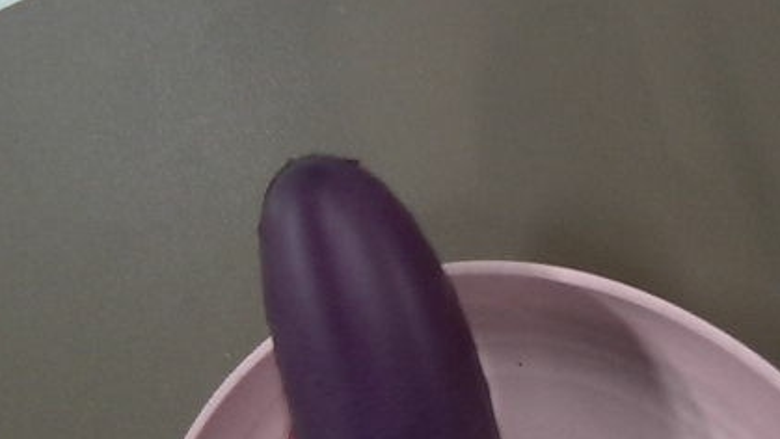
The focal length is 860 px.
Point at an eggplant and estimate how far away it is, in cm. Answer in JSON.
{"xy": [375, 352], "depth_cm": 14.2}
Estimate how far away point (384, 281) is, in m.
0.146
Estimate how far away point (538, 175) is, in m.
0.227
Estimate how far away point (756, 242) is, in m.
0.205
